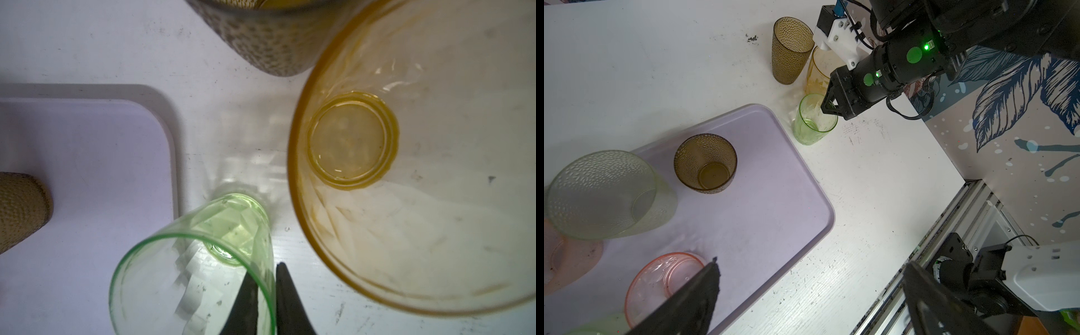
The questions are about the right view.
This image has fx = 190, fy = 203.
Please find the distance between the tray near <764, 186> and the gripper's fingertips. 0.257 m away.
